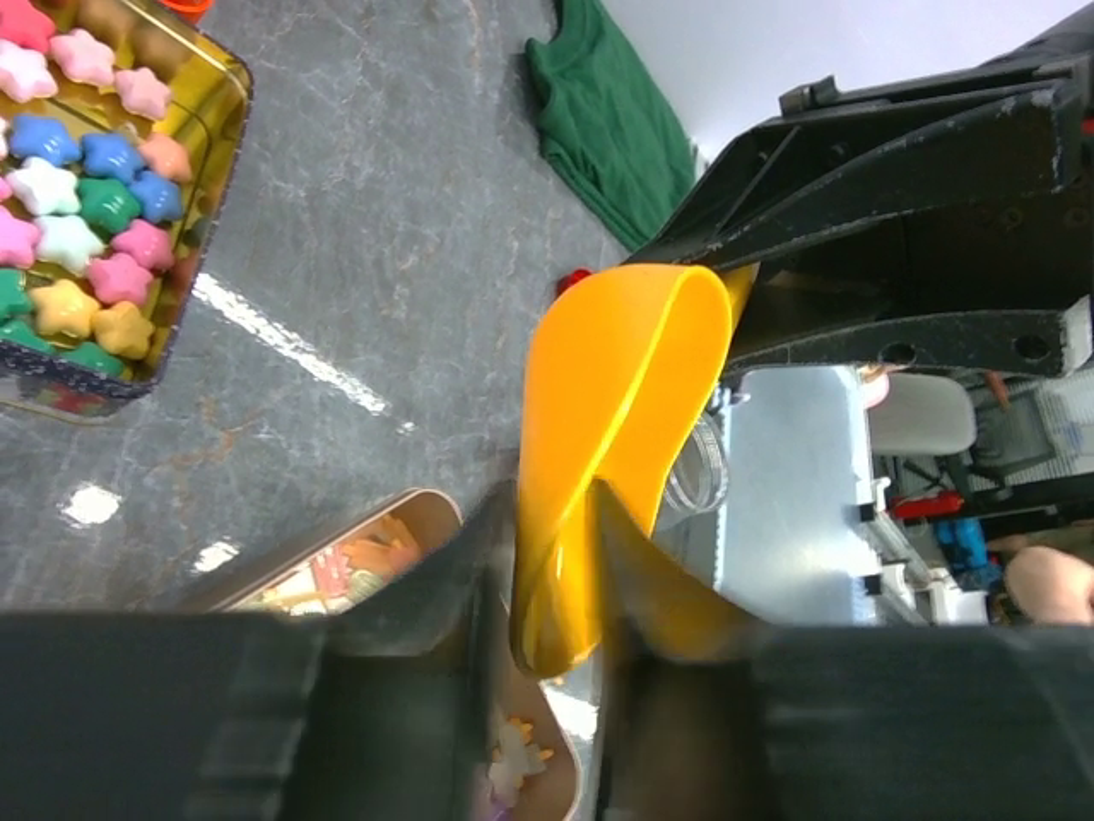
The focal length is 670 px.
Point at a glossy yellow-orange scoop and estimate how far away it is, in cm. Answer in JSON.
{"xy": [628, 349], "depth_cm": 14.5}
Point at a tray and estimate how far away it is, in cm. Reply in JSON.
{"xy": [207, 77], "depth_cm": 31.1}
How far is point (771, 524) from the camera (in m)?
0.750
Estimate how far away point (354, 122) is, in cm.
42.4
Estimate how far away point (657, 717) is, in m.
0.062
